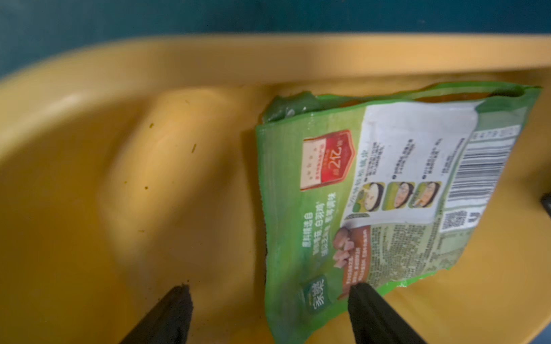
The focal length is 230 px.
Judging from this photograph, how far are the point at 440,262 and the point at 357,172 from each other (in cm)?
10.8

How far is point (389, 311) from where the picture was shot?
78mm

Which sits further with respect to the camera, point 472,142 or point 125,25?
point 472,142

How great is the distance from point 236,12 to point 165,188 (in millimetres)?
87

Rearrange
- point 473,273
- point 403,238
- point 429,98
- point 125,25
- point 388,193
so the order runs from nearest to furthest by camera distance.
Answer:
point 125,25
point 429,98
point 388,193
point 403,238
point 473,273

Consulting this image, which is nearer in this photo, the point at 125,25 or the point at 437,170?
the point at 125,25

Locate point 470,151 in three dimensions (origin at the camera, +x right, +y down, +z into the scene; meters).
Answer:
(0.101, -0.010, 0.123)

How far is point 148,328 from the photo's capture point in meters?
0.066

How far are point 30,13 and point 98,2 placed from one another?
0.021 meters

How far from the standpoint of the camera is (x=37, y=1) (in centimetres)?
7.3

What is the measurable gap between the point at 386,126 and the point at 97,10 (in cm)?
12.7

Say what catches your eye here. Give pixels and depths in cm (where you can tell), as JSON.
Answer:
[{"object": "yellow tray", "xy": [47, 226]}, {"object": "green-and-white condiment packet", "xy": [380, 191], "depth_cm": 12.8}]

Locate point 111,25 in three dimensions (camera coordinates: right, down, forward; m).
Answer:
(-0.064, -0.053, 0.085)

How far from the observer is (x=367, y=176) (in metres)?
0.121

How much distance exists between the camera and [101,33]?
85 mm

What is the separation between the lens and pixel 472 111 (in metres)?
0.111

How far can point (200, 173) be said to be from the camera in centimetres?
11.5

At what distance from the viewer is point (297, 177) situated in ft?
0.365
